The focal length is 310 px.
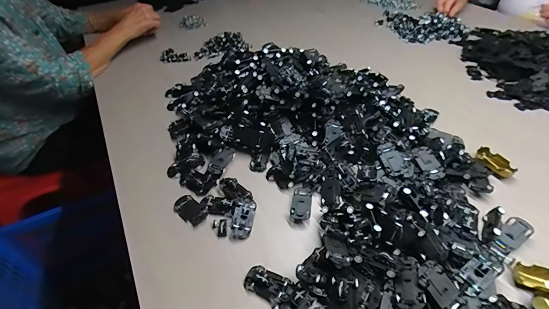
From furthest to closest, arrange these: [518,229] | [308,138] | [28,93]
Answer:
1. [28,93]
2. [308,138]
3. [518,229]

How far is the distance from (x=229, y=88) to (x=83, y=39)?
46.69 inches

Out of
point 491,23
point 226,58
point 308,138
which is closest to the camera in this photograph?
point 308,138

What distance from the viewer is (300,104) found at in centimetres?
55.5

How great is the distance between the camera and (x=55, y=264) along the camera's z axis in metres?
1.052

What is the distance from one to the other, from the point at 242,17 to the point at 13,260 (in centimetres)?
115.0

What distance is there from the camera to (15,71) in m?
0.789

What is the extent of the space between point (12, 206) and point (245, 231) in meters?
1.082

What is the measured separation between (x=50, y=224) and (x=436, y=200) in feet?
3.774

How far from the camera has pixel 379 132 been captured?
1.704 ft

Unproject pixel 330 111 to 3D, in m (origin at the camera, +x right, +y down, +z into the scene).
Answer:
(0.102, -0.079, 0.561)

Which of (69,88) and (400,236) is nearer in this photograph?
(400,236)

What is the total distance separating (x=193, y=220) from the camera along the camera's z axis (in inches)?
18.35

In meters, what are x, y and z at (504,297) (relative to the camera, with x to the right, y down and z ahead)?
(0.266, 0.165, 0.354)

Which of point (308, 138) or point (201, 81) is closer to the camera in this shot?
point (308, 138)

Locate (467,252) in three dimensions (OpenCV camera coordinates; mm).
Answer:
(242, 123, 385)

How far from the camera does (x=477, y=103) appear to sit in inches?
25.33

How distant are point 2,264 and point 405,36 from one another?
145.4 cm

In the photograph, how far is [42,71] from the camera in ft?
2.716

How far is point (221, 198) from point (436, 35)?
769 millimetres

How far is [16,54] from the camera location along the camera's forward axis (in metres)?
0.815

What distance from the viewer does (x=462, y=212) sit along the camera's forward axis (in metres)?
0.426

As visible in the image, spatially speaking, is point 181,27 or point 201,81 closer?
point 201,81
